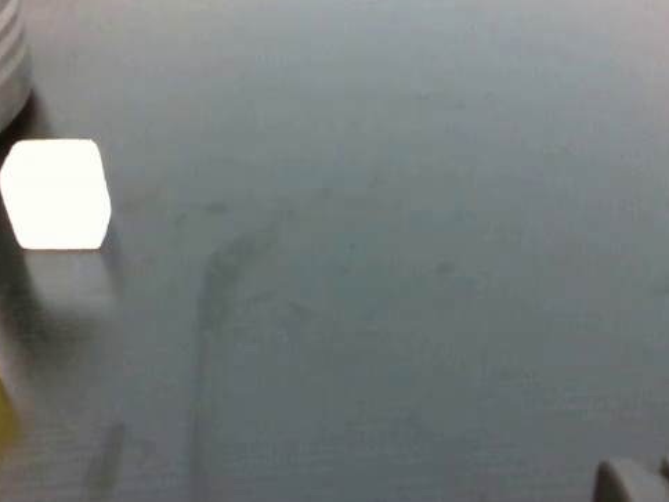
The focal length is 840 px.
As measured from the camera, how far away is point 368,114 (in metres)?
0.381

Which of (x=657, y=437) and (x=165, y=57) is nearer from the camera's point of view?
(x=657, y=437)

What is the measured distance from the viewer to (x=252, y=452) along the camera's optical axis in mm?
240

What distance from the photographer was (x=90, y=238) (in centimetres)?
30.7

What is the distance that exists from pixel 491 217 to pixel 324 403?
113mm

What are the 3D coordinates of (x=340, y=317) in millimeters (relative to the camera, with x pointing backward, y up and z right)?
(-283, -23, 2)

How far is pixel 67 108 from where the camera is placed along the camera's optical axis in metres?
0.377

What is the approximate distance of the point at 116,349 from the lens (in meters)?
0.269

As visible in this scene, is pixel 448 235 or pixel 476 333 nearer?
pixel 476 333

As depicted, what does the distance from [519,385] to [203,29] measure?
266 mm

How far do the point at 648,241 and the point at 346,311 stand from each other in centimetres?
12.1

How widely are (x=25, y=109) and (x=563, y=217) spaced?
0.770 ft

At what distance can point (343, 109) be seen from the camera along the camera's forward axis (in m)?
0.384

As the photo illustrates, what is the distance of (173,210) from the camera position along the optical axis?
0.324 m

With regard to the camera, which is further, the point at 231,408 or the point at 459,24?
the point at 459,24

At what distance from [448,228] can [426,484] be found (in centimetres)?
11.6

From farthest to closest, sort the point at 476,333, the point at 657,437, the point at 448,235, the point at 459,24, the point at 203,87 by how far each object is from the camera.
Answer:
the point at 459,24
the point at 203,87
the point at 448,235
the point at 476,333
the point at 657,437

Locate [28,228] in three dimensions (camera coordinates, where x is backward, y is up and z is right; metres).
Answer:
(-0.301, 0.008, -0.110)

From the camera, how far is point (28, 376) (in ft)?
0.849

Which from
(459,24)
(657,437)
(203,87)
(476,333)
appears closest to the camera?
(657,437)

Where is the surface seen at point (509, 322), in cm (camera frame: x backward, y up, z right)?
(-28.4, -2.4, 5.9)

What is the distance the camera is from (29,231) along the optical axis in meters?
0.302
